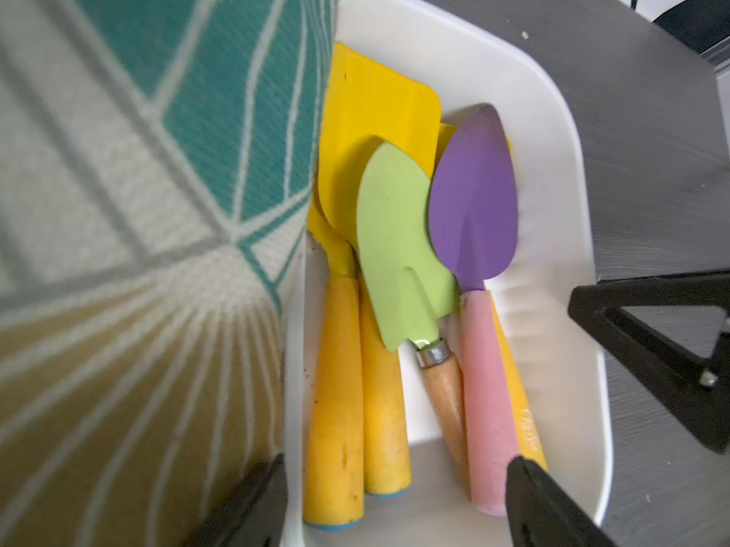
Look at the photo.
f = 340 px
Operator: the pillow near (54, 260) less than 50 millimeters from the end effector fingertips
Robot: No.
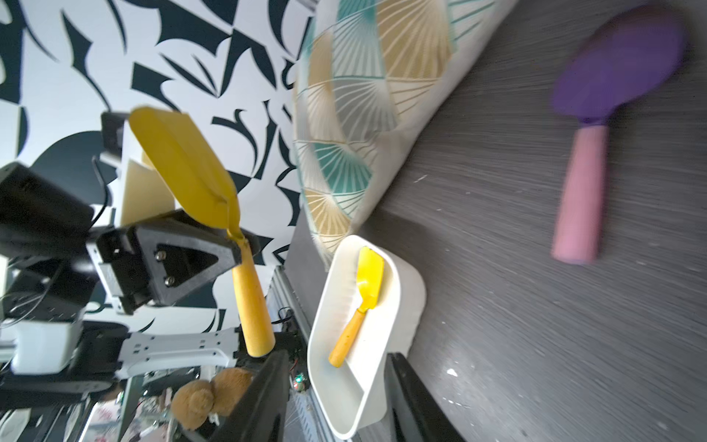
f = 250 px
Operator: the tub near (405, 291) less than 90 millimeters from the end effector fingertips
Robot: No.
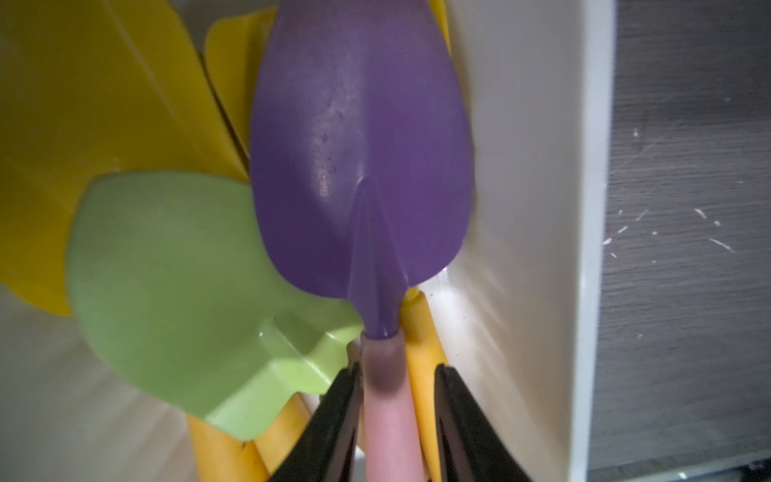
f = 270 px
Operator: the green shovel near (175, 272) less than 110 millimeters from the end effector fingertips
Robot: Yes.
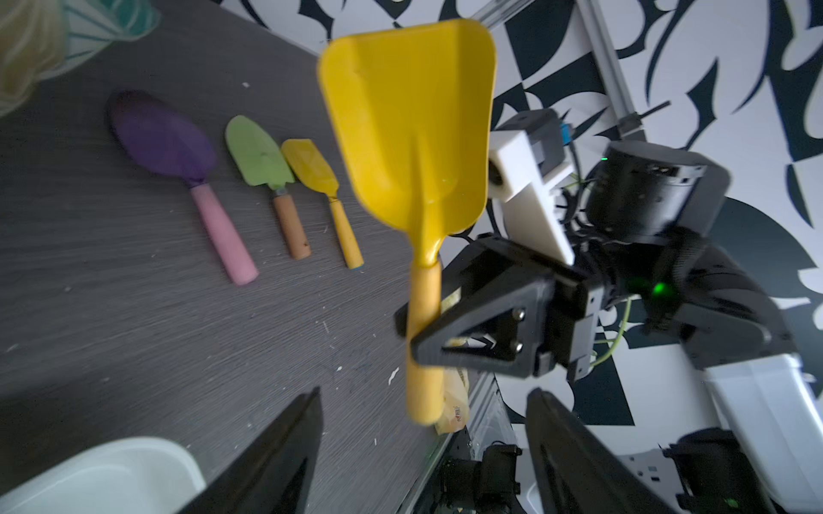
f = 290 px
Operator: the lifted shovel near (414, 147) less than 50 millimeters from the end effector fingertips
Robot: No.
